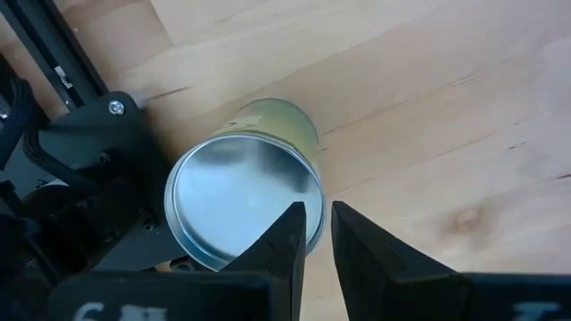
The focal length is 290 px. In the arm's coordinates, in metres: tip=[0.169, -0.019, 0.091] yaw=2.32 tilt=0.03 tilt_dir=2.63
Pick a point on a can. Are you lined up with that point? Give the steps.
Can: at (246, 173)
Spot straight below the gripper: (311, 197)
Offset right in the image ≈ -0.027 m
Offset up in the image ≈ 0.010 m
Image right, in the arm's axes = (cos(yaw), sin(yaw)) = (cos(2.32), sin(2.32)) = (-0.681, 0.732)
Image up, in the arm's axes = (-sin(yaw), cos(yaw)) = (-0.732, -0.681)
Move = offset right × image right + offset up × image up = -0.027 × (-0.681, 0.732) + 0.010 × (-0.732, -0.681) = (0.011, -0.027) m
Target = tip + move = (0.169, -0.019) + (0.011, -0.027) = (0.180, -0.046) m
Distance to move = √(0.011² + (-0.027)²) = 0.029 m
Lined up (within 0.02 m)? 0.029 ≥ 0.02, so no
